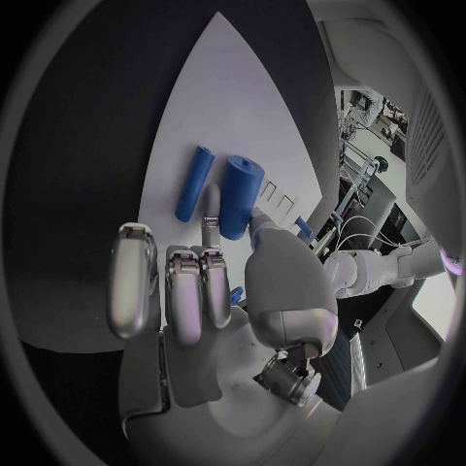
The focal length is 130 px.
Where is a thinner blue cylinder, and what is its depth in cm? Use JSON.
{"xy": [194, 181], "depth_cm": 9.1}
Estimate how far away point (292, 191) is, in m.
0.202
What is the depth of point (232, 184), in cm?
10.1
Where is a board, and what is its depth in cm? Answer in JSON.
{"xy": [209, 97], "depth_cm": 7.2}
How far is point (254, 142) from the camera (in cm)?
11.3
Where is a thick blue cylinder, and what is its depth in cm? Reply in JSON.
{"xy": [240, 194], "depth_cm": 10.2}
